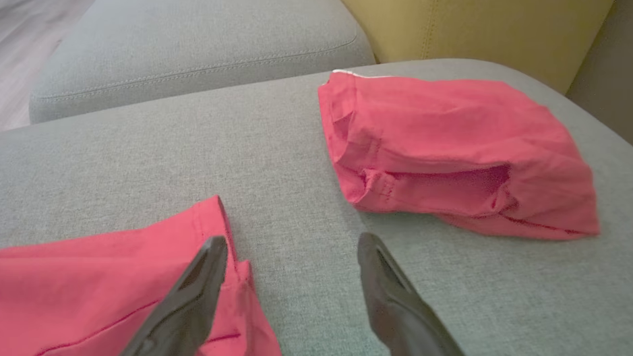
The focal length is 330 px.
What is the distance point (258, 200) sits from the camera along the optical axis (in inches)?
8.40

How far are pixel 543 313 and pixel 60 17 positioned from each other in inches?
103.20

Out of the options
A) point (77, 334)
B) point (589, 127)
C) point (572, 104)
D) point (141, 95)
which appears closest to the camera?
point (77, 334)

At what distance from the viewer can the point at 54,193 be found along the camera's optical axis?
0.729 ft

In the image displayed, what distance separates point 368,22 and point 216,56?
0.910ft

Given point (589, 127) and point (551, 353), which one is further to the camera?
point (589, 127)

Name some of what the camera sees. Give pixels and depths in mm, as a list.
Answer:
- red hem (24, 305): 143 mm

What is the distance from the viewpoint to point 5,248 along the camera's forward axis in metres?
0.173

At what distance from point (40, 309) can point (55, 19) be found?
251.7 centimetres

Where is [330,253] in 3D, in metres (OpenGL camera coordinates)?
(0.008, -0.042, -0.183)

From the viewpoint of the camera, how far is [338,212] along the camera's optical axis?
20.6cm

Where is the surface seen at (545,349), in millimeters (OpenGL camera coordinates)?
(104, -78, -148)

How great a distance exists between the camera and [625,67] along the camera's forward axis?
521 mm

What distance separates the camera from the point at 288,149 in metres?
0.255

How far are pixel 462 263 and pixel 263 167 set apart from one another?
0.461 feet

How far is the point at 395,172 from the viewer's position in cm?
18.4

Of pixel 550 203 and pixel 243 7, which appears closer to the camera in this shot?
pixel 550 203

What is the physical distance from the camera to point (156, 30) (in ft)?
1.735
